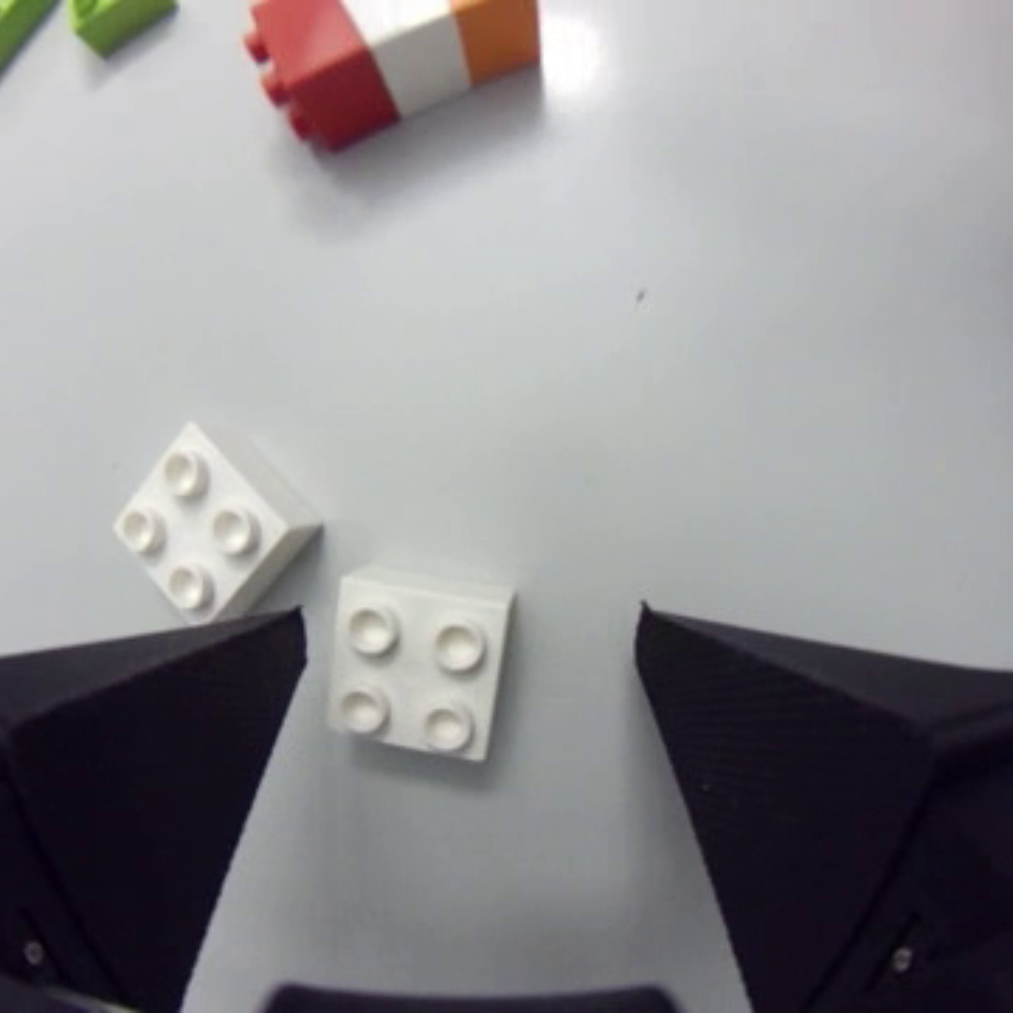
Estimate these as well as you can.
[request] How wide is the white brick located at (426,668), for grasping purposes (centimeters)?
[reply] 3 centimeters
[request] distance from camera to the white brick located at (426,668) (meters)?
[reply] 0.11 meters
